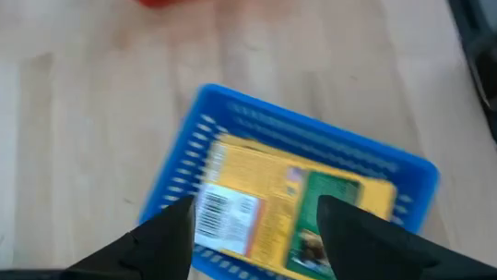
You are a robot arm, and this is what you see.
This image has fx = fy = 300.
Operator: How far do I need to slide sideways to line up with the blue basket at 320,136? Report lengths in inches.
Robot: 1.8 in to the right
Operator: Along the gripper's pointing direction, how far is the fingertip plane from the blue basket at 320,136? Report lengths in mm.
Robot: 80 mm
